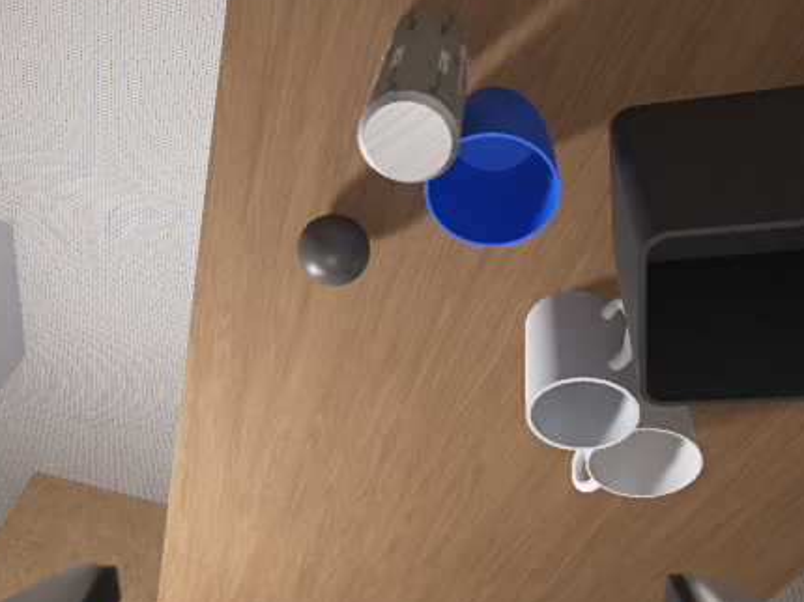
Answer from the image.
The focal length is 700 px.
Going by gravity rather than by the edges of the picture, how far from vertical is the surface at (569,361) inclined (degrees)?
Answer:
roughly 1°
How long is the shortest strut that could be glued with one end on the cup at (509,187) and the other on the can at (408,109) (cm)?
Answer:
roughly 0.7 cm
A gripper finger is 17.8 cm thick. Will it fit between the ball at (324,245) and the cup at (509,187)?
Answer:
no
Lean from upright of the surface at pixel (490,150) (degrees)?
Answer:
roughly 90°
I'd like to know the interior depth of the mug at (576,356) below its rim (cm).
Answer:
roughly 9.5 cm
